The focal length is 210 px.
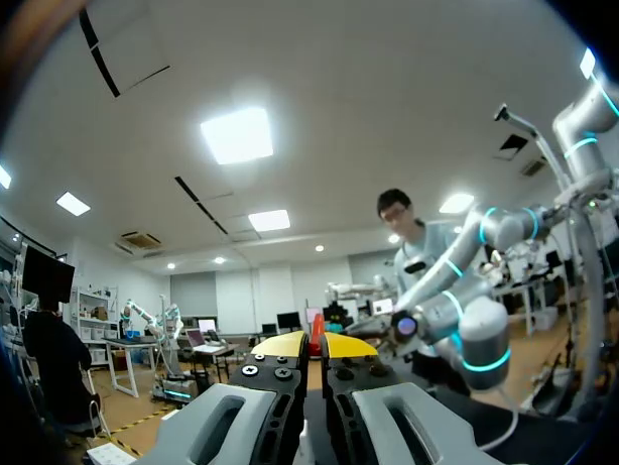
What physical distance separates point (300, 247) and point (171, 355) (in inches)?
125.99

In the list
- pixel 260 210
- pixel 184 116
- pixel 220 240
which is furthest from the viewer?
pixel 220 240

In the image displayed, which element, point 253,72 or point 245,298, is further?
point 245,298

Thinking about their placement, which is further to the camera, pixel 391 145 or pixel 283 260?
pixel 283 260

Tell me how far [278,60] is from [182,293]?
5930mm

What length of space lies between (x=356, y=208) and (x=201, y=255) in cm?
327.3

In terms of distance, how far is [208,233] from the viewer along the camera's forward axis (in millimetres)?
3511

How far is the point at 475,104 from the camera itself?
145.4 centimetres

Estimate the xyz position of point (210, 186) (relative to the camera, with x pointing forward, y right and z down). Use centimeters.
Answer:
(236.9, -121.1, -57.2)

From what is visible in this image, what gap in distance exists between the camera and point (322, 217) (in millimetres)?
3630

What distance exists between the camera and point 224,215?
3070 mm

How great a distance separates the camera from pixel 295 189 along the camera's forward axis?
109.04 inches

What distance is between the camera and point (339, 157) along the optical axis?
2304 millimetres

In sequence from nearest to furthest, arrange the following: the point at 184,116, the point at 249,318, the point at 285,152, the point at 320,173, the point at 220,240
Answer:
the point at 184,116
the point at 285,152
the point at 320,173
the point at 220,240
the point at 249,318

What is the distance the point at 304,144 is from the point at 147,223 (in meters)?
2.770

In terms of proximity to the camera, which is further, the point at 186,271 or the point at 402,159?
the point at 186,271

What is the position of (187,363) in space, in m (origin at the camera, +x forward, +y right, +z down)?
(3.821, -3.012, 3.118)

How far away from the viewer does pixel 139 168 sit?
68.43 inches

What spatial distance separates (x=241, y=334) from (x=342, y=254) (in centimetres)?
324.6

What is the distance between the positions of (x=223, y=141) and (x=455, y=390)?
7.207 feet

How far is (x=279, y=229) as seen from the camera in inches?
151.19

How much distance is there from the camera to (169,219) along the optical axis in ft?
9.211

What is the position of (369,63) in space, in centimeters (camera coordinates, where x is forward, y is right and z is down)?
(122.2, 44.5, -132.4)
